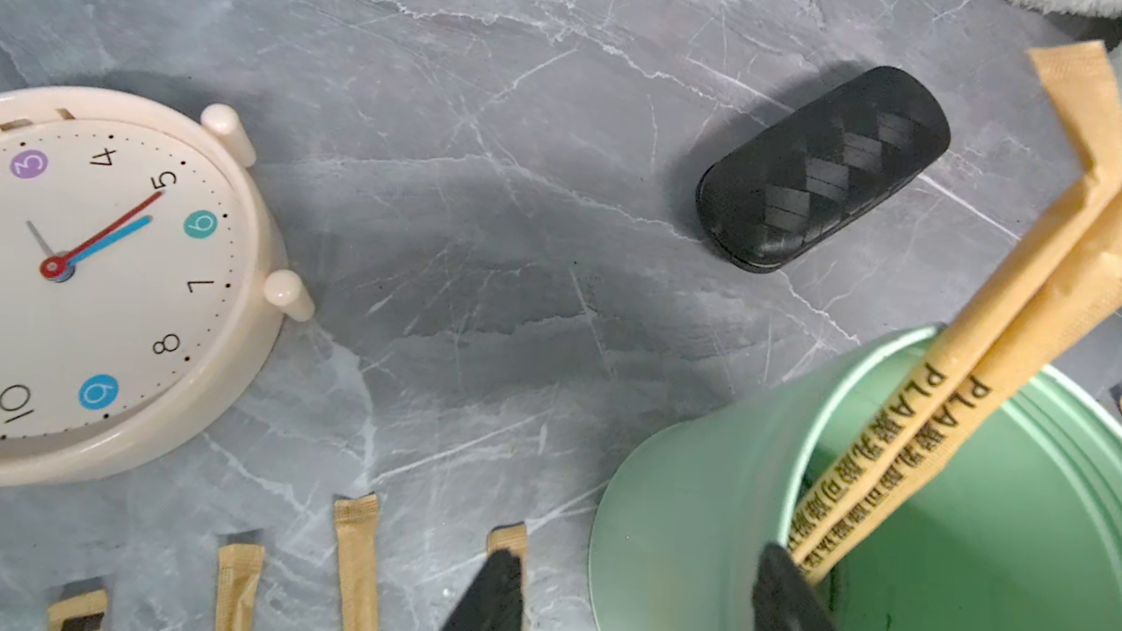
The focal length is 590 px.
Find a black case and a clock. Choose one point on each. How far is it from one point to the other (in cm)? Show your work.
Black case: at (829, 163), depth ≈ 28.7 cm
Clock: at (68, 291), depth ≈ 19.4 cm
Gap across the image ≈ 28.4 cm
Depth gap = 28.7 - 19.4 = 9.3 cm
Total distance = √(gap across the image² + depth gap²) = √(28.4² + 9.3²) = 29.9 cm
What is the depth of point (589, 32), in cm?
32.5
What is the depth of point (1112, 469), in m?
0.132
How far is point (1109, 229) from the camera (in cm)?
10.6
